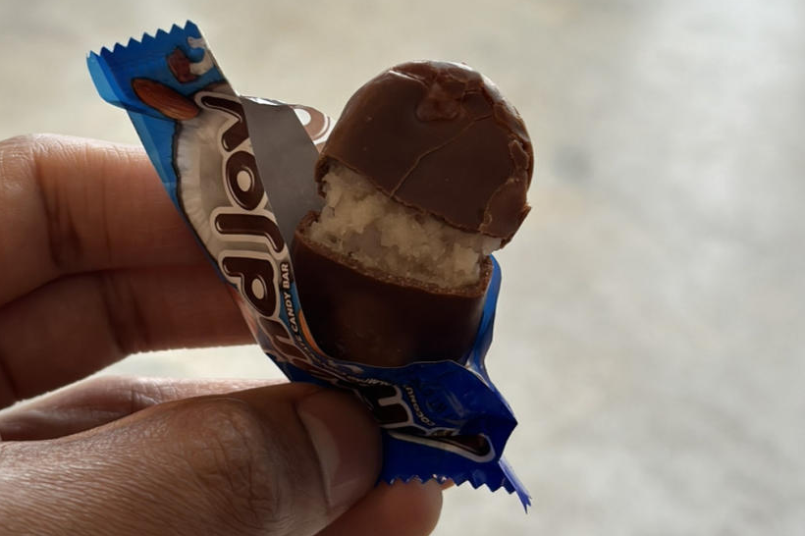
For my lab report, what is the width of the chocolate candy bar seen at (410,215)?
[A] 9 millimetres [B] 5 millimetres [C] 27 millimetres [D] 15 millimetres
[C]
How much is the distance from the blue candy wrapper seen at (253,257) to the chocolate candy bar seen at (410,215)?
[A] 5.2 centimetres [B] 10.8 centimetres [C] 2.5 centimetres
[C]
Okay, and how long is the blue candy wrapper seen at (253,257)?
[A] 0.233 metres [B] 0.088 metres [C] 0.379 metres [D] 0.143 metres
[B]
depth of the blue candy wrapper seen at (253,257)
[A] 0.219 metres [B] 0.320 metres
[A]
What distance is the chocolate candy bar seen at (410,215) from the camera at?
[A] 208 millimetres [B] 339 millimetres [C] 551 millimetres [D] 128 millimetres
[A]
